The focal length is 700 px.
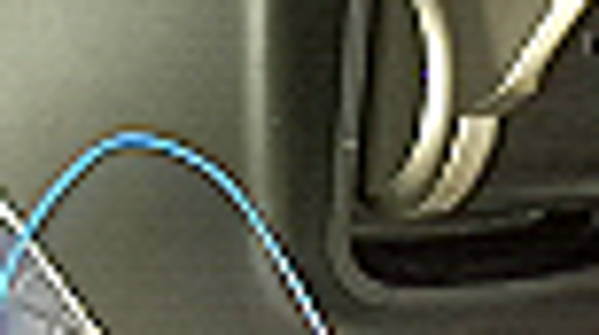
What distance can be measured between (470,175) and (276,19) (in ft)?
0.396

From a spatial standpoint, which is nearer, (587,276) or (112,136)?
(112,136)

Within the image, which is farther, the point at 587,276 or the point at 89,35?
the point at 587,276

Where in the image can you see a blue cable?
(136,144)

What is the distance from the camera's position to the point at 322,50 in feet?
1.089

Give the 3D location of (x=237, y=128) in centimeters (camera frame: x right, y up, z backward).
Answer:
(-3.0, 1.9, -34.1)

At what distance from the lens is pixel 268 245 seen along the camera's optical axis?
0.347m

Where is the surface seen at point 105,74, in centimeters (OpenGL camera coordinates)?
(-8.8, 4.2, -31.5)

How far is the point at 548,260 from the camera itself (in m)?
0.410

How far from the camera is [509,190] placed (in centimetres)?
30.7

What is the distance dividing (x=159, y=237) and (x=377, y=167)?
0.108 metres

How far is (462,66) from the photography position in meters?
0.281

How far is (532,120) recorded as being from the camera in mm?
289

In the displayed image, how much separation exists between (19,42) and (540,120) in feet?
0.733

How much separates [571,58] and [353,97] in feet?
0.320

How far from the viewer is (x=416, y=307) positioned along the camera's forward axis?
0.359 meters

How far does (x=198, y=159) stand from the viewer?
32.9 cm
